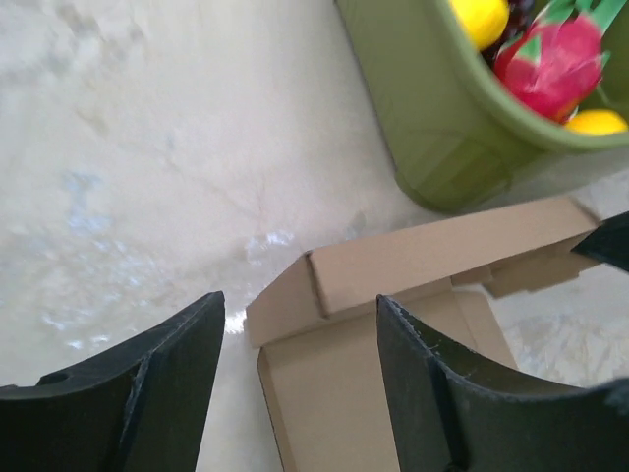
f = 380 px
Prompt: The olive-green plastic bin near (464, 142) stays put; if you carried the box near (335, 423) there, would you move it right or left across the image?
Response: right

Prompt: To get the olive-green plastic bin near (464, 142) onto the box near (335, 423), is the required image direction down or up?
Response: down

